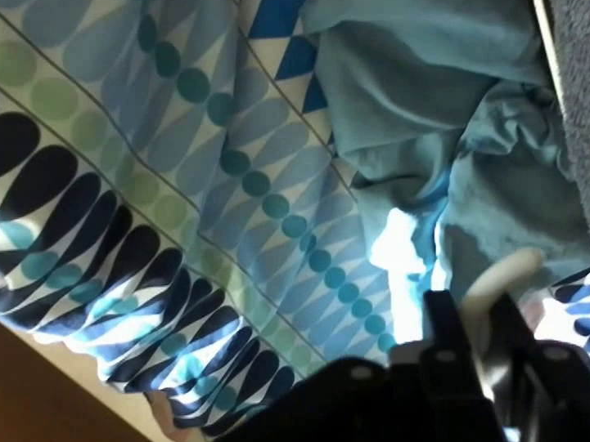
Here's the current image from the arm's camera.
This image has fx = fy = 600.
How far is the teal cloth at column 423, row 78 from me, looking through this camera?
33.0 cm.

How far is the spot at pixel column 555, row 261 from me, looking through this camera?
39.7 cm.

How far is the spot at pixel column 448, row 328 from me, looking through this camera?
13.8 cm.

